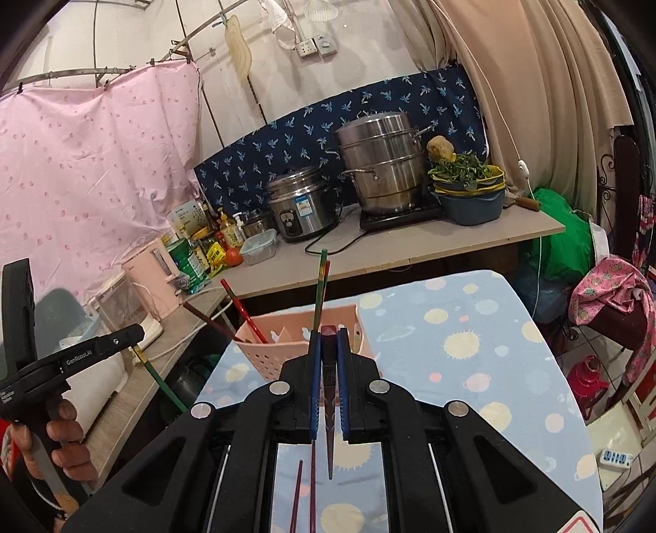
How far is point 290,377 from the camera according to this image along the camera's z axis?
8.5cm

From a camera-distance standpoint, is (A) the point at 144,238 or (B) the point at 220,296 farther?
(A) the point at 144,238

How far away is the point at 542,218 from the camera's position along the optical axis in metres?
0.55

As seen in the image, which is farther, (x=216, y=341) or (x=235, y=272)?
(x=235, y=272)

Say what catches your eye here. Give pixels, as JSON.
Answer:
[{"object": "dark red chopstick", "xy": [329, 431]}]

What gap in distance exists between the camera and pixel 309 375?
84 mm

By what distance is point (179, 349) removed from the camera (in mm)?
541

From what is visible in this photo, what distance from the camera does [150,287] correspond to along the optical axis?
69.3 cm

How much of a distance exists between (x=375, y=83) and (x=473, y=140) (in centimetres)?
47.4

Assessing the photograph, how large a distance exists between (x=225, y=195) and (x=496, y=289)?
1.30 metres

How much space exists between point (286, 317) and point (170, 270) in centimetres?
60.7

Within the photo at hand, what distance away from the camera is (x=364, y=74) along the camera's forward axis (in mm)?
917

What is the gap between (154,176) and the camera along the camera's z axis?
914mm

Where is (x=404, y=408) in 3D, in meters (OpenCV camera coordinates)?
(0.021, 0.038, 0.064)

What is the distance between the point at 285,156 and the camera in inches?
42.59

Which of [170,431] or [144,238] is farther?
[144,238]

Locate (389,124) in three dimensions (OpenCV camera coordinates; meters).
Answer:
(0.177, -0.449, 0.642)

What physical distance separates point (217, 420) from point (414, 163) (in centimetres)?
81.7
